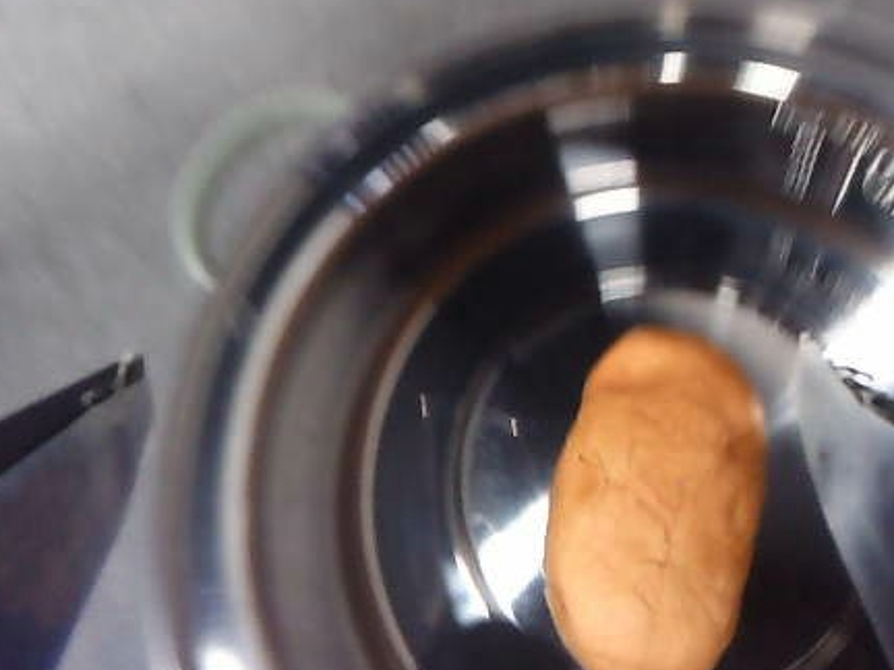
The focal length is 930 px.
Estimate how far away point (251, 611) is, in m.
0.220
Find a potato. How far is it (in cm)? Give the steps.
Location: (657, 495)
Edge pixels: (551, 491), (756, 532)
Size in pixels = sqrt((756 - 551)**2 + (532 - 491)**2) = 209 px
True size ~ 5.2 cm
Depth = focal length * true size / size in pixels = 930 * 5.2 / 209 = 23.1 cm
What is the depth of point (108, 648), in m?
0.355
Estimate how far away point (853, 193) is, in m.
0.259
